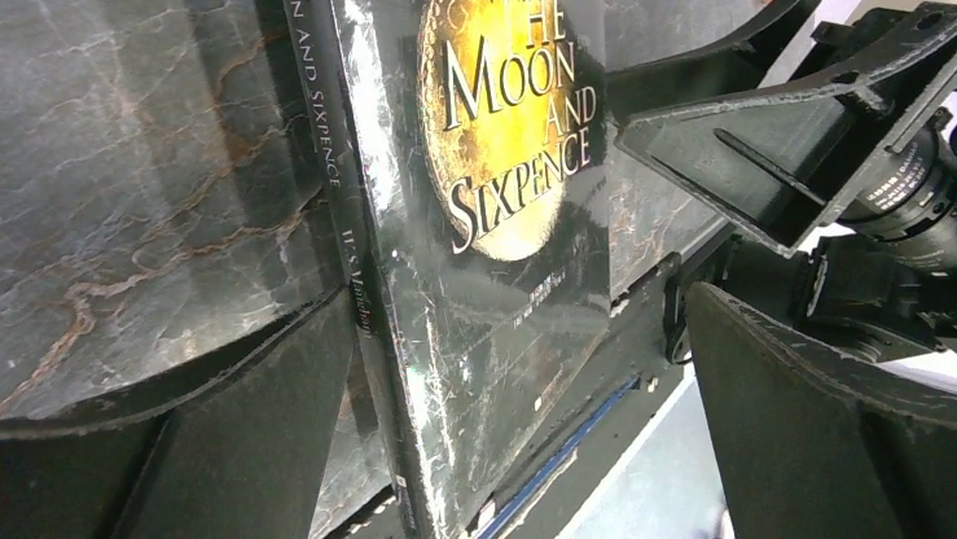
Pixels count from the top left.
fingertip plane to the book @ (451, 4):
0.059 m
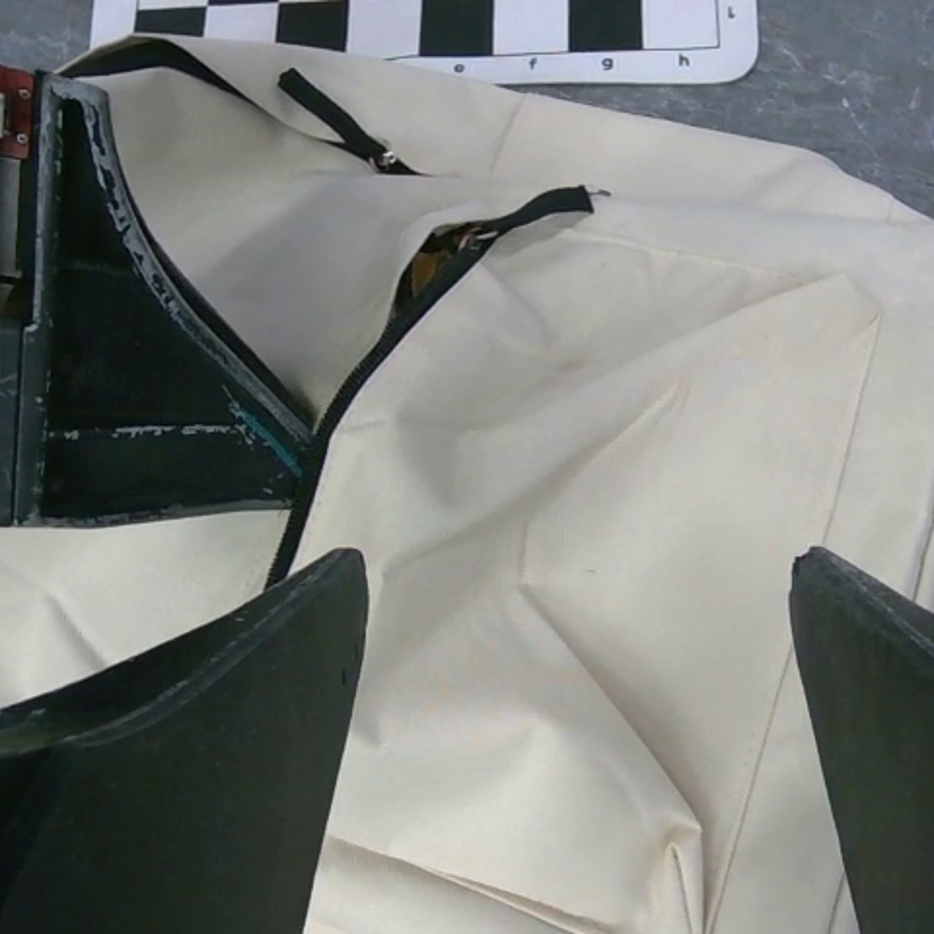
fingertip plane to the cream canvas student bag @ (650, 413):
0.102 m
